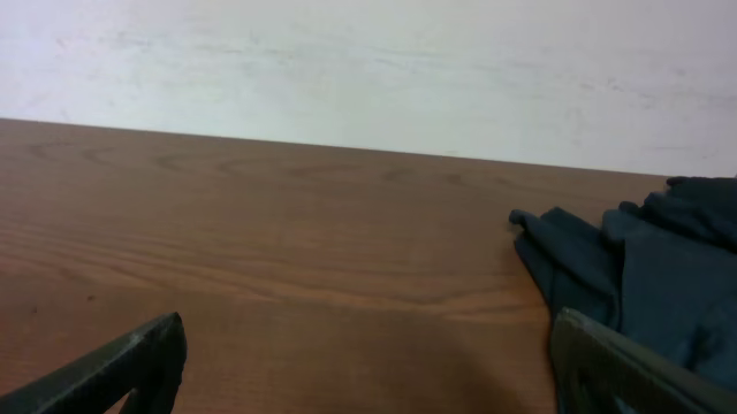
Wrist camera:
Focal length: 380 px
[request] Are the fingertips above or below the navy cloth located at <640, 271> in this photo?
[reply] The fingertips appear below the navy cloth located at <640, 271> in the photo.
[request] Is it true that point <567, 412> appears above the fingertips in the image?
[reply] No.
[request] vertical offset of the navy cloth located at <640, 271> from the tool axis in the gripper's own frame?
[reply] Shift 110 mm down.
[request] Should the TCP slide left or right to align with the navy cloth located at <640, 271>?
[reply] Hmm, right.
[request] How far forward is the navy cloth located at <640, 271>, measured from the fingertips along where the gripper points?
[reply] 191 mm forward.
